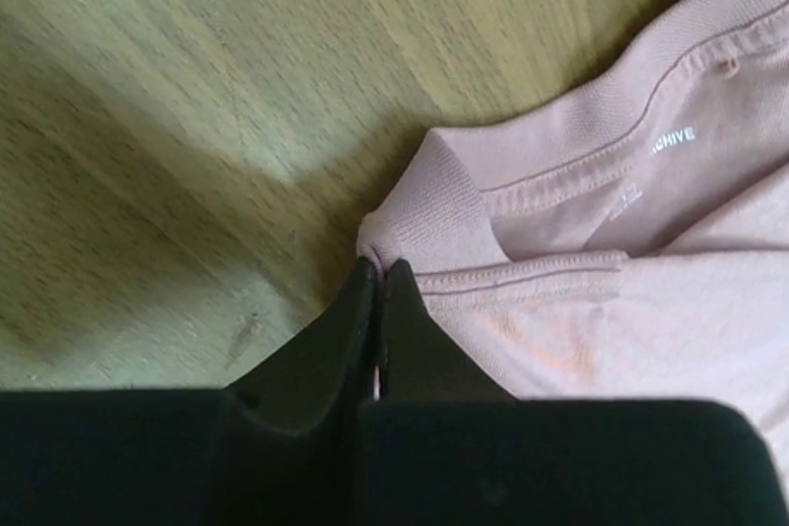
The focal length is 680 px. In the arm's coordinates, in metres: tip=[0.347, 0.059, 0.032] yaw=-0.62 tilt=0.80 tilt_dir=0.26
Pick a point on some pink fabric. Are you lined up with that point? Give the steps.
Pink fabric: at (700, 226)
Where the gripper would land if it went straight down: (343, 250)
Gap right in the picture ≈ 0.118 m
Gap up in the picture ≈ -0.012 m (measured in the arm's xy plane; from this camera angle, the point appears above the landing spot)
Picture right, in the arm's axes = (cos(yaw), sin(yaw)) = (cos(-0.62), sin(-0.62)) = (0.814, -0.581)
Picture up, in the arm's axes = (-sin(yaw), cos(yaw)) = (0.581, 0.814)
Move = gap right × picture right + gap up × picture up = 0.118 × (0.814, -0.581) + (-0.012) × (0.581, 0.814) = (0.089, -0.078) m
Goal = tip + move = (0.347, 0.059) + (0.089, -0.078) = (0.436, -0.019) m
Length of the move = √(0.089² + (-0.078)²) = 0.118 m
Lined up (within 0.02 m)? 0.118 ≥ 0.02, so no
